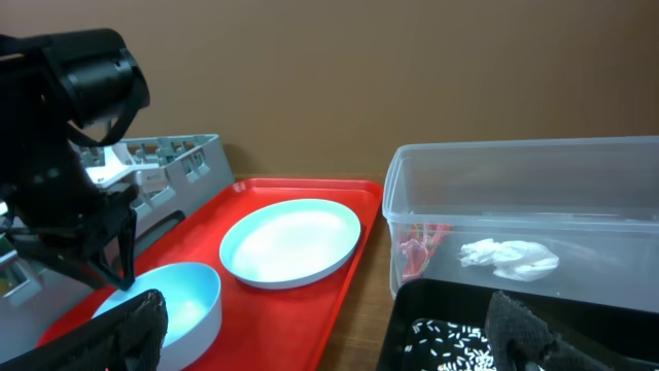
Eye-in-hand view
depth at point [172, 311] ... 354 millimeters
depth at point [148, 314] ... 85 millimeters
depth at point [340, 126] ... 599 millimeters
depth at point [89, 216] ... 262 millimeters
